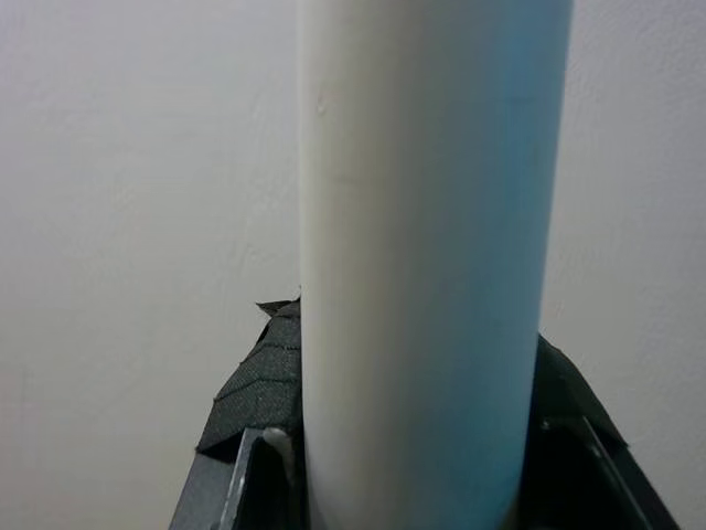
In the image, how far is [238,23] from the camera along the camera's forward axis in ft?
0.871

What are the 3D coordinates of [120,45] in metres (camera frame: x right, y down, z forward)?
(-0.143, -0.133, 0.270)

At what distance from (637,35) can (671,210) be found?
10.3cm

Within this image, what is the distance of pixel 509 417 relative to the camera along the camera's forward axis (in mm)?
60

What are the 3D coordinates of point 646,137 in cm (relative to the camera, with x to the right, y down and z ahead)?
(16.9, -7.6, 26.2)

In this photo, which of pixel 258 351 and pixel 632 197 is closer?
pixel 258 351

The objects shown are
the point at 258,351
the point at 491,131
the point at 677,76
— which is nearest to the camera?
the point at 491,131

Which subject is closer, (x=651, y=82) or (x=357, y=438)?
(x=357, y=438)

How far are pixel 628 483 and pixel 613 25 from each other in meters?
0.285

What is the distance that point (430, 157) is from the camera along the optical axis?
53mm

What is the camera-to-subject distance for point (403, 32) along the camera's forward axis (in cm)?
5.0

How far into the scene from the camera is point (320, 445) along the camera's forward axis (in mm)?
60

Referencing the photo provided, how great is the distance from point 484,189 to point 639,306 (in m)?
0.267

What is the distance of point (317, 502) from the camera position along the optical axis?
0.063m

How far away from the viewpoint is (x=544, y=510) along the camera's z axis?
0.210 ft

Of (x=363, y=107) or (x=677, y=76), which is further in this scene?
(x=677, y=76)

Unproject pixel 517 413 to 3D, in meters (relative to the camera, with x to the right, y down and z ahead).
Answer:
(0.021, 0.020, 0.060)

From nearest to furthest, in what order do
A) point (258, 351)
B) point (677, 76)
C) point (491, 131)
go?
point (491, 131), point (258, 351), point (677, 76)

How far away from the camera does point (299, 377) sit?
6.7 cm

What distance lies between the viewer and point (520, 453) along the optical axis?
0.206 ft

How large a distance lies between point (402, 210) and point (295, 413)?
0.031m

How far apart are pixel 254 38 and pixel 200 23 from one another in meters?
0.034
